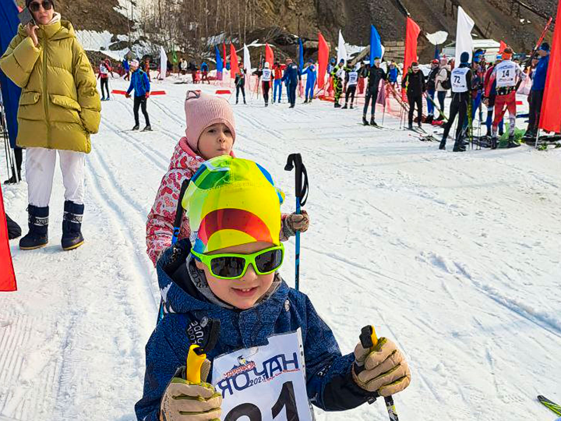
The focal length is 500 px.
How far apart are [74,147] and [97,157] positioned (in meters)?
5.53

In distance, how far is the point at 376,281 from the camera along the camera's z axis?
4.40 m

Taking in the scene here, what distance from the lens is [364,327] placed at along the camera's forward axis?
146 centimetres

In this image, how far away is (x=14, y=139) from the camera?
20.5 feet

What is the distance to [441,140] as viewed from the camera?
1109cm

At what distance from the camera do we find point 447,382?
3.05 m

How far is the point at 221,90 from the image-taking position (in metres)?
27.4

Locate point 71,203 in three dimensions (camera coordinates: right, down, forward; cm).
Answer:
(-195, -7, 459)

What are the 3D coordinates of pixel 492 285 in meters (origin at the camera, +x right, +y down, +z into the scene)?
(1.82, 0.64, 4.39)

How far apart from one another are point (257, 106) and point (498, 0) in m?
55.9

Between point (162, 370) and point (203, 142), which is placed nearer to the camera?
point (162, 370)

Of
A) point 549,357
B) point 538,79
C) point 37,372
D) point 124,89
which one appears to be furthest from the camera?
point 124,89

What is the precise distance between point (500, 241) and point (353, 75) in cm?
1351

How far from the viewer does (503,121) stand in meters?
14.9

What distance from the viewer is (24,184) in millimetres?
7166

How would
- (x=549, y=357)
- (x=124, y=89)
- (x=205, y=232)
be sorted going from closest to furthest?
(x=205, y=232)
(x=549, y=357)
(x=124, y=89)

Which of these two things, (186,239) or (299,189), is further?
(299,189)

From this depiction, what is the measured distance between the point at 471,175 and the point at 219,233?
25.3 feet

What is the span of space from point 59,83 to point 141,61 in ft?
37.7

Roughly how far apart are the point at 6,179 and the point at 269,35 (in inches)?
1914

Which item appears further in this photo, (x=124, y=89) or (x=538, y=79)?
(x=124, y=89)

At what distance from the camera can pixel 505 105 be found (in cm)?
1095

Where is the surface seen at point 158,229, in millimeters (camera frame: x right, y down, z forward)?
(-634, 98, 2575)
